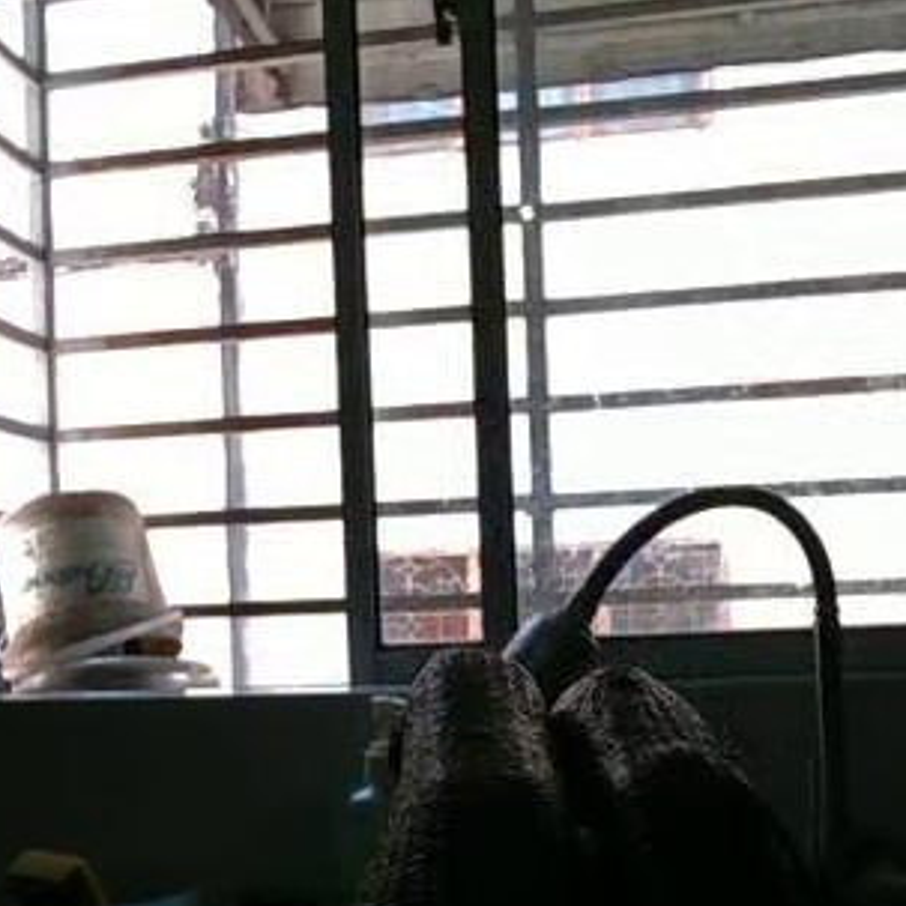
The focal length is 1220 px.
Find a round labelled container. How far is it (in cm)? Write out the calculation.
Pixel: (82, 584)
Edge pixels: (67, 495), (94, 654)
Size in pixels = sqrt((94 - 67)^2 + (654 - 495)^2) = 161 px
Actual size ≈ 15.7 cm
Depth = focal length * actual size / size in pixels = 1220 * 15.7 / 161 = 119.0 cm
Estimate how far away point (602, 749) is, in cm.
8.7
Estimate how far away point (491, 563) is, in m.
0.937
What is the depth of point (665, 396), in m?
1.075
